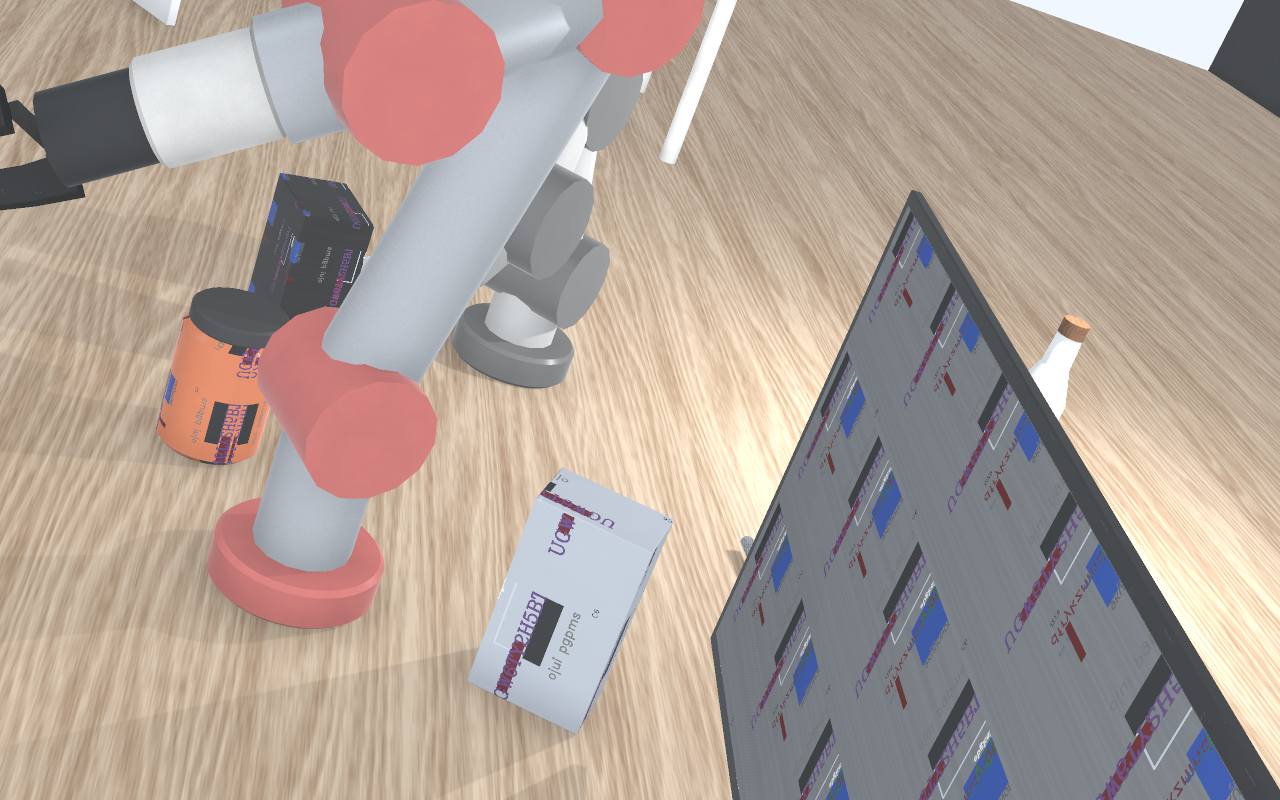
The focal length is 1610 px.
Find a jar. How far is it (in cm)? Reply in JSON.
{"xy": [218, 377], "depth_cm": 128.6}
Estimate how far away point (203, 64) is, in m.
0.902
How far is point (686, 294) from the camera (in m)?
2.070
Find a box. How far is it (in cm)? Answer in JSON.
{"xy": [568, 599], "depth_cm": 114.4}
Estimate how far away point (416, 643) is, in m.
1.211
